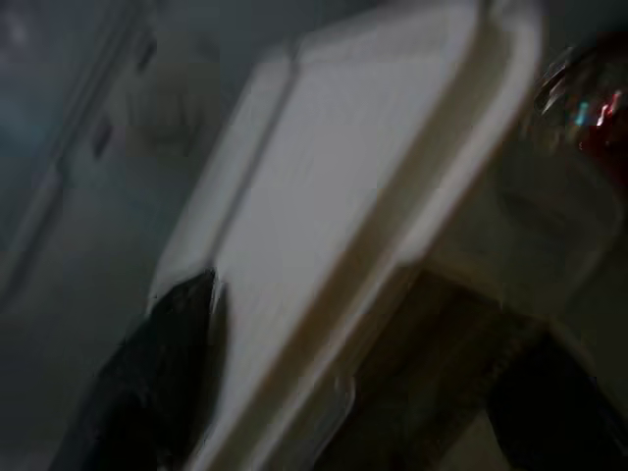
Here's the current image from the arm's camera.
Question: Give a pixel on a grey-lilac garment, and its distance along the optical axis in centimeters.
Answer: No grey-lilac garment in this image.

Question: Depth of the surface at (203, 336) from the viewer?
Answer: About 9.0 centimetres.

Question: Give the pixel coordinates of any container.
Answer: (373, 167)

